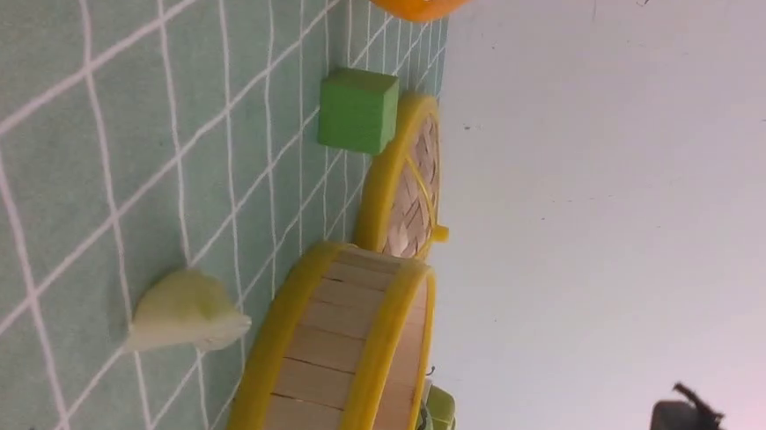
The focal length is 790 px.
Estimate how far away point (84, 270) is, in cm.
25.4
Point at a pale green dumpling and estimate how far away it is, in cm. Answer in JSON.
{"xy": [186, 313], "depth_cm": 30.0}
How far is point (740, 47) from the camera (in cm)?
72.8
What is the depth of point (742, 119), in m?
0.763
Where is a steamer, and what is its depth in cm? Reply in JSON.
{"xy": [322, 410], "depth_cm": 40.7}
